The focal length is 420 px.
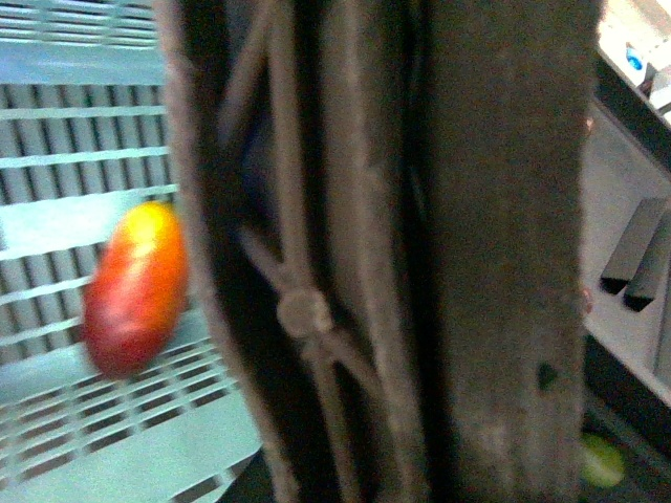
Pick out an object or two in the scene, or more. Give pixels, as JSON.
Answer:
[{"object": "smooth red-yellow mango", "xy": [137, 288]}]

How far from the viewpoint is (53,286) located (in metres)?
0.261

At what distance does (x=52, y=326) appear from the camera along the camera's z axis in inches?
10.35

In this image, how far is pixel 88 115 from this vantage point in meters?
0.259

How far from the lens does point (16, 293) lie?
0.253 m

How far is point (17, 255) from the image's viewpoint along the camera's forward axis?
0.248 m

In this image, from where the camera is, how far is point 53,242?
0.259 metres

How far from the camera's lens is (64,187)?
0.261 meters

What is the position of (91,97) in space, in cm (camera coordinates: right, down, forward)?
(-15.3, -10.1, 26.1)

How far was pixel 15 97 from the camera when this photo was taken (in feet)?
0.778

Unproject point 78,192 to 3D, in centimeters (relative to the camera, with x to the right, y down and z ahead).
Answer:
(-16.4, -4.1, 26.4)
